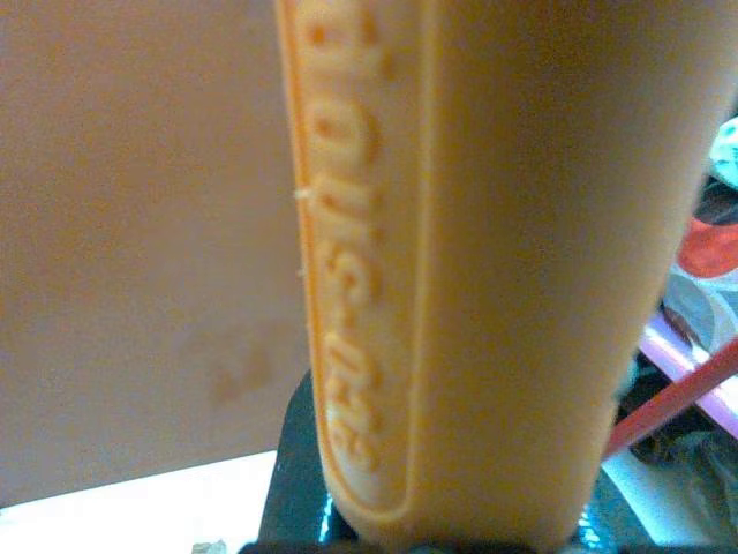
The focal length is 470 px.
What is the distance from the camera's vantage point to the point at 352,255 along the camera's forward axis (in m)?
0.06

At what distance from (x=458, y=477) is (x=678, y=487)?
1040 mm

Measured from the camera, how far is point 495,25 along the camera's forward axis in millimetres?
40

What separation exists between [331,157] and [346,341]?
2.3cm

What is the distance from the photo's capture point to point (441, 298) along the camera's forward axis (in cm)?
5.1

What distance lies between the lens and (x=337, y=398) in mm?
66

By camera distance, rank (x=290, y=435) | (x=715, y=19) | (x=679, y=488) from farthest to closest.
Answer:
1. (x=679, y=488)
2. (x=290, y=435)
3. (x=715, y=19)

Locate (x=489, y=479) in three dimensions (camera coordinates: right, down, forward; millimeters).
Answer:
(15, 26, 60)

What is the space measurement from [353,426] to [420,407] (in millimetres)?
12

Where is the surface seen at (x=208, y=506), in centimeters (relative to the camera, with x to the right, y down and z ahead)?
(-32.2, 44.5, 90.7)

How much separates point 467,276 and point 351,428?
30 millimetres

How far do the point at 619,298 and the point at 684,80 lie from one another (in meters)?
0.02

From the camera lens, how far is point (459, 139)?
1.73 inches

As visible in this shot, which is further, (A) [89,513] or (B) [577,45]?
(A) [89,513]

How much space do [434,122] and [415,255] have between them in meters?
0.01

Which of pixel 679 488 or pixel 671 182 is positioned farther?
pixel 679 488

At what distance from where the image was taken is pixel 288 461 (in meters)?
0.08

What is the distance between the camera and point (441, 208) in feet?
0.15

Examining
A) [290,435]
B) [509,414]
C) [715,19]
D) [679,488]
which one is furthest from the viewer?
[679,488]

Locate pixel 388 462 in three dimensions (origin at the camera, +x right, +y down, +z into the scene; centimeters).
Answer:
(0.2, 2.5, 6.4)

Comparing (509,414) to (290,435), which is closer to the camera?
(509,414)

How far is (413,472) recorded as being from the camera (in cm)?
6.2

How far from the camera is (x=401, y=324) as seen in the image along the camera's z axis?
5.5cm
